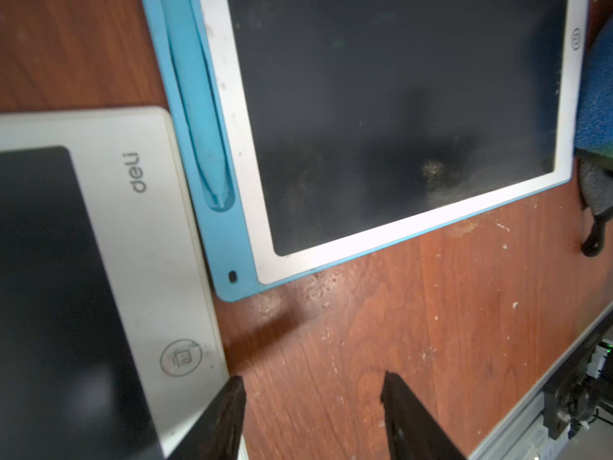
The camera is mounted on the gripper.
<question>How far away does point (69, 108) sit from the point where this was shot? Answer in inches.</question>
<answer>2.9 inches</answer>
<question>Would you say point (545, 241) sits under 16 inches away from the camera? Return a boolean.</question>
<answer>true</answer>
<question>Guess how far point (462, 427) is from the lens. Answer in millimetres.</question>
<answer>192 millimetres</answer>
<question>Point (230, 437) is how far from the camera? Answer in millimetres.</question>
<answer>81 millimetres</answer>
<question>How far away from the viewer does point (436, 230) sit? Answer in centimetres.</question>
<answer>14.7 centimetres</answer>
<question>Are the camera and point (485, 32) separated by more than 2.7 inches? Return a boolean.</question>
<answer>true</answer>
